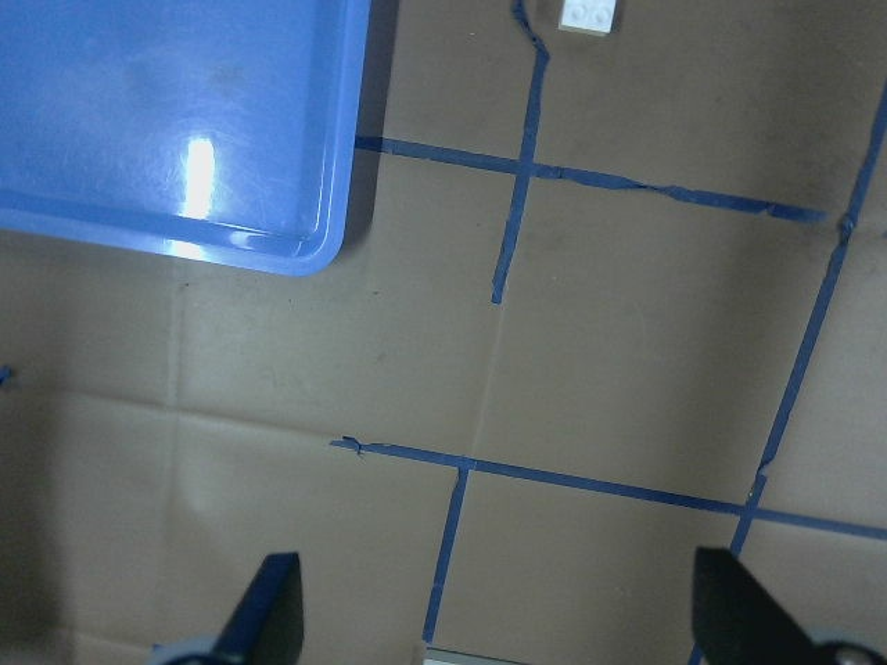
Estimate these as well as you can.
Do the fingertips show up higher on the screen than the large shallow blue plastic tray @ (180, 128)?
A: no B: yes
A

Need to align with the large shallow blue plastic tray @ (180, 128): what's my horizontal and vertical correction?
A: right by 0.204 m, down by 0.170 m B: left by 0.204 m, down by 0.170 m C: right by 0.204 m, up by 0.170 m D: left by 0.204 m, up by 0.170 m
D

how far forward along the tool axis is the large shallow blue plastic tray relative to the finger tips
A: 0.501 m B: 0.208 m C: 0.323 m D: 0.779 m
C

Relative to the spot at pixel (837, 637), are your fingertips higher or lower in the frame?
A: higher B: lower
A

